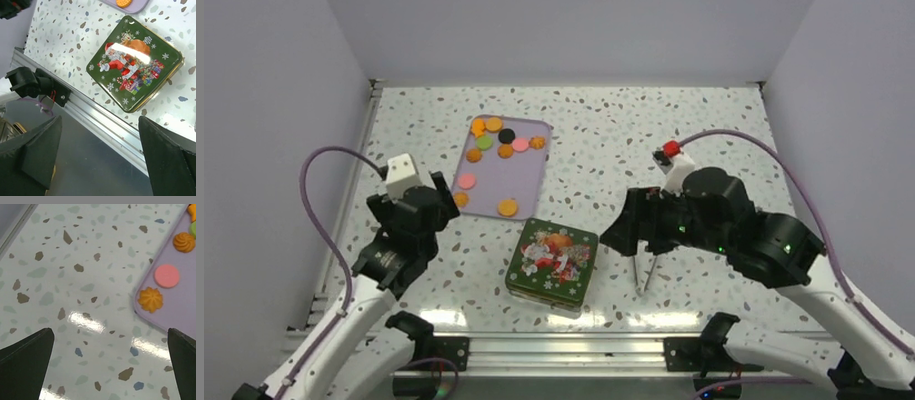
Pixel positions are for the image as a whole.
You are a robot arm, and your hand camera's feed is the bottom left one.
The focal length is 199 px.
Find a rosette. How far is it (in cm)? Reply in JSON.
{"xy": [150, 299], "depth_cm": 32.6}
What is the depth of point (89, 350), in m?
0.307
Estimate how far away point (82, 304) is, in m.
0.329
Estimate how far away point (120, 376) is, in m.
0.297
